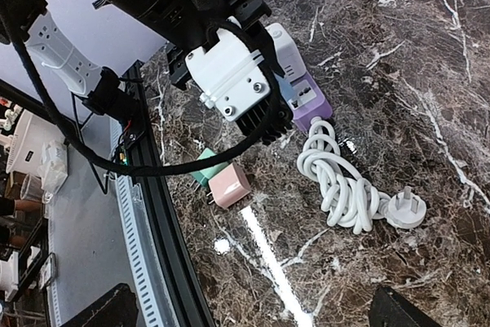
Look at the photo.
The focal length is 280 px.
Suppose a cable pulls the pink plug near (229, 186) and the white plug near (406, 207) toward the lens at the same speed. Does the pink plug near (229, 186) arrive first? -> no
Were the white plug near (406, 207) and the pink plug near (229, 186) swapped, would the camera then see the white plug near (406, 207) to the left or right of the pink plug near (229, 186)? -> left
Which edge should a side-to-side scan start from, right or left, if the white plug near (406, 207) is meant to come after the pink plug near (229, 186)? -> left
